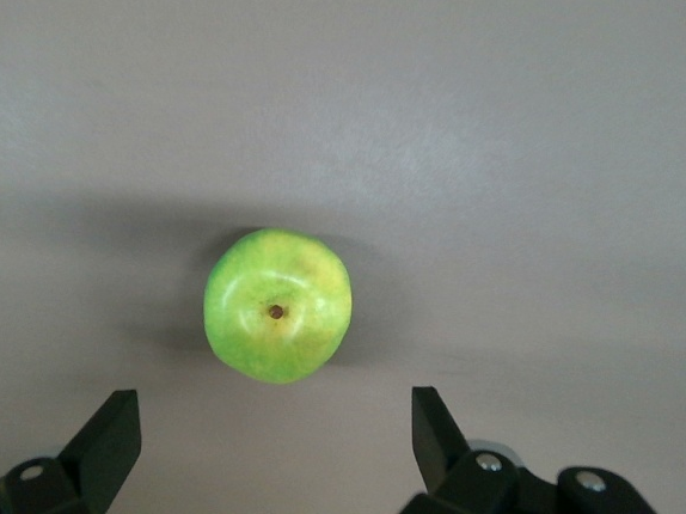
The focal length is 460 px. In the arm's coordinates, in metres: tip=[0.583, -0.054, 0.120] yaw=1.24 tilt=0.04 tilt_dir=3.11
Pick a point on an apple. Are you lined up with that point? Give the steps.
Apple: pixel (276, 305)
Going straight down, the gripper lands at: (284, 344)
Error right in the image ≈ -0.003 m
Error up in the image ≈ 0.019 m
Image right, in the arm's axes = (cos(yaw), sin(yaw)) = (cos(1.24), sin(1.24)) = (0.325, 0.946)
Image up, in the arm's axes = (-sin(yaw), cos(yaw)) = (-0.946, 0.325)
Move = error right · image right + error up · image up = -0.003 · (0.325, 0.946) + 0.019 · (-0.946, 0.325) = (-0.019, 0.003) m
Target = tip + move = (0.583, -0.054) + (-0.019, 0.003) = (0.564, -0.051) m
Length of the move = √((-0.019)² + 0.003²) = 0.019 m
Lined up (within 0.02 m)? 0.019 < 0.02, so yes
